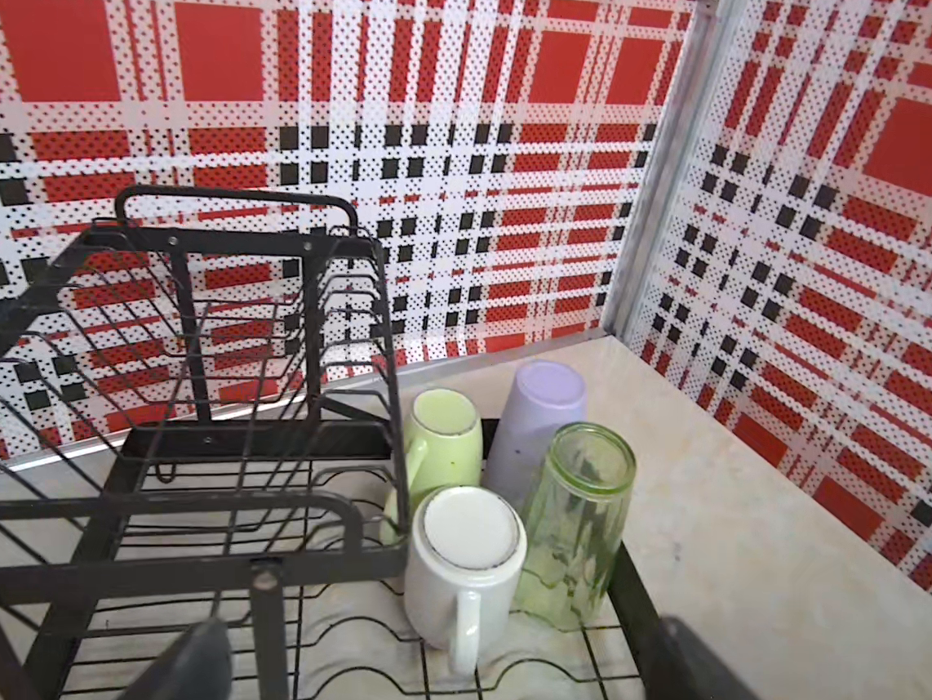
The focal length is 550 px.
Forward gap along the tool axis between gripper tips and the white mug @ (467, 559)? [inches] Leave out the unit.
8.2

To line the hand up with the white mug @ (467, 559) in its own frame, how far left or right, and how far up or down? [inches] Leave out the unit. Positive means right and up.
(+0.9, -8.1)

